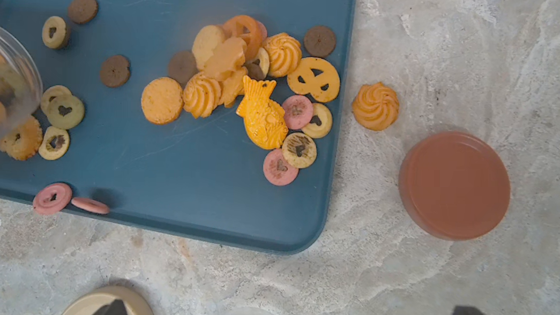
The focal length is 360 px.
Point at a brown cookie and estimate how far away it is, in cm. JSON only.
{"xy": [115, 73], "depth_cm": 35.5}
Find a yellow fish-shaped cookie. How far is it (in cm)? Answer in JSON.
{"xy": [261, 113], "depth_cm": 31.0}
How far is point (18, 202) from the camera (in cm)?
32.4
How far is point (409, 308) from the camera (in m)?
0.287
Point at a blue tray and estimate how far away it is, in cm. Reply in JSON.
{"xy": [179, 180], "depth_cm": 32.6}
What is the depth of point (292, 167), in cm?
31.6
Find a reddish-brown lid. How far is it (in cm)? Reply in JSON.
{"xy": [454, 180], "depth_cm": 29.3}
